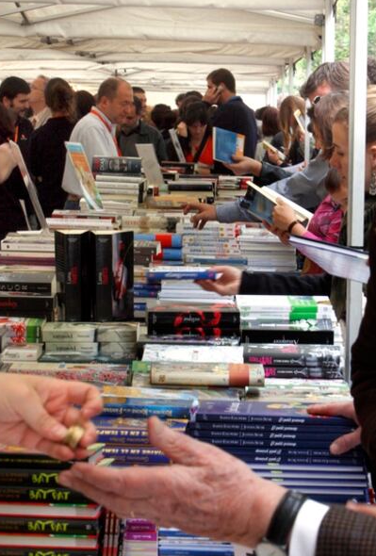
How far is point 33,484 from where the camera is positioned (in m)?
1.67

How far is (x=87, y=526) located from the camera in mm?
1662

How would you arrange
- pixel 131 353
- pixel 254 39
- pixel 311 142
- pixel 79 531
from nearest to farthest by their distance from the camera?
pixel 79 531 < pixel 131 353 < pixel 311 142 < pixel 254 39

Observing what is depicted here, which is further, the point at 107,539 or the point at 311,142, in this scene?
the point at 311,142

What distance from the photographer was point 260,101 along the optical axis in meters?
22.5

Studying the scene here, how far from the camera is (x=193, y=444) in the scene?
1261 millimetres

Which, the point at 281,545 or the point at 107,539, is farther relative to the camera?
the point at 107,539

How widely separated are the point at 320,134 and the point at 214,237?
2.09 feet

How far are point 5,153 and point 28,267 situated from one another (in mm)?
1313

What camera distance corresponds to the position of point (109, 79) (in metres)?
6.33

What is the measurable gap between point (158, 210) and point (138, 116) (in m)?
3.86

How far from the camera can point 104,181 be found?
5472mm

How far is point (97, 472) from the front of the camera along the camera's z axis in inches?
47.5

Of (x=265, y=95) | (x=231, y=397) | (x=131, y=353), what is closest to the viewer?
(x=231, y=397)

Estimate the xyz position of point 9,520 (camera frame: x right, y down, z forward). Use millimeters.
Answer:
(-307, 418, 1673)

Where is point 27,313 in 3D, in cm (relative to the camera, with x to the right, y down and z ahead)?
(-47, 10, 282)

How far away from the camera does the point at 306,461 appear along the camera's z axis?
1710mm

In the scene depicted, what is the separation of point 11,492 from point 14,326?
0.93 metres

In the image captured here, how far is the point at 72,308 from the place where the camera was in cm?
291

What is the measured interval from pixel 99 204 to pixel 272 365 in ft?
8.63

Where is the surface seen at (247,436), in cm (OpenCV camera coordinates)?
(11, 28, 173)

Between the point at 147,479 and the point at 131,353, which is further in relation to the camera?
the point at 131,353

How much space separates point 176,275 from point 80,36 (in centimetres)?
547
